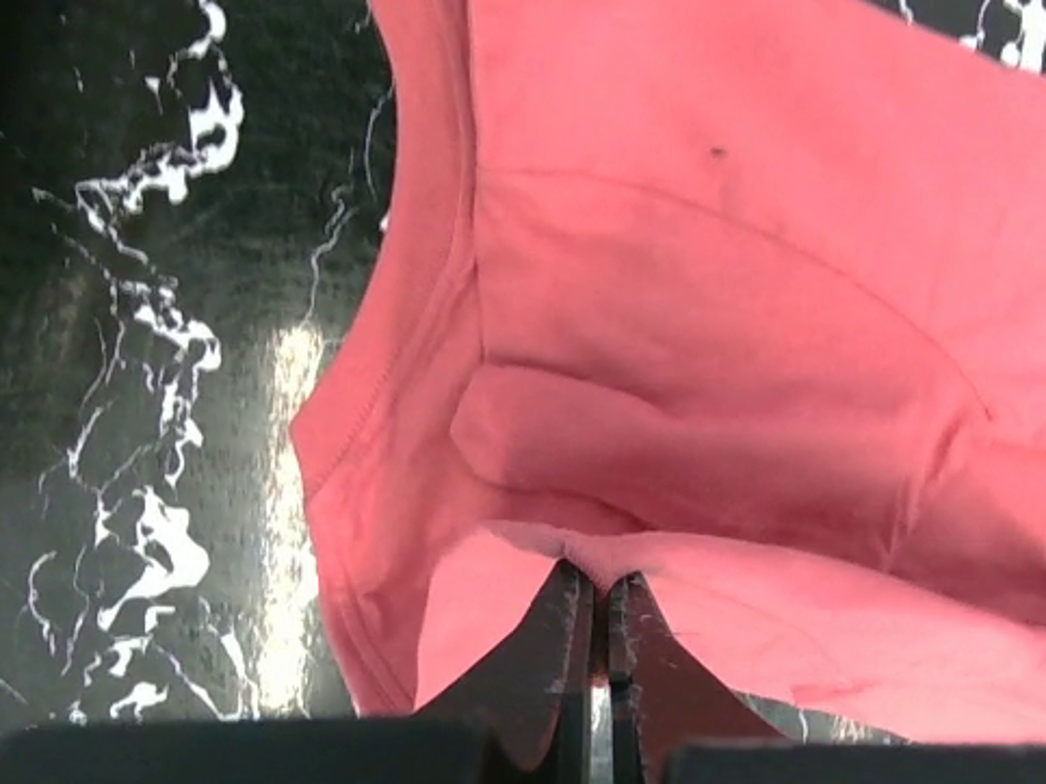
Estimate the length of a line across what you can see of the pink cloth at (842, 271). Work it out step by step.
True span ≈ 25.5 cm
Edges: (791, 699), (874, 9)
Span in pixels = √((874 − 791)² + (699 − 9)²) = 695 px
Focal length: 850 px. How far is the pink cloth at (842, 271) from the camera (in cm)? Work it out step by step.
Distance = focal length × true span / span in pixels = 850 × 25.5 / 695 = 31.2 cm
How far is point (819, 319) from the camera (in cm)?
31.6
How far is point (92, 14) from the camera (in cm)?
26.3
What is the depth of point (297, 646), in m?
0.328
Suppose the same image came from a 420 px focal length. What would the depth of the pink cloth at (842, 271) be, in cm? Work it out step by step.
Distance = focal length × true span / span in pixels = 420 × 25.5 / 695 = 15.4 cm
